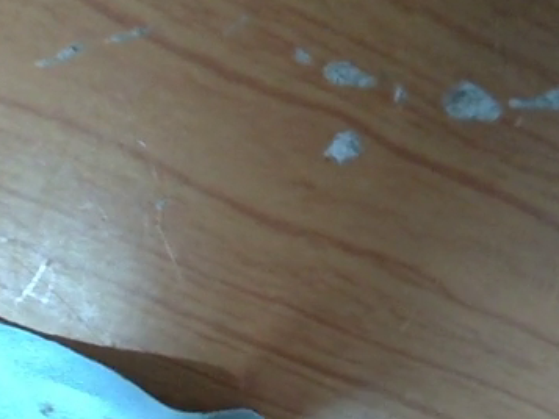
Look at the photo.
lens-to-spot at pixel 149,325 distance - 0.091 m
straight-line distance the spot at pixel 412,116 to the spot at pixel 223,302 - 0.037 m
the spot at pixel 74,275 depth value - 0.088 m
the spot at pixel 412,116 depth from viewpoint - 0.080 m
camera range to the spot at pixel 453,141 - 0.081 m
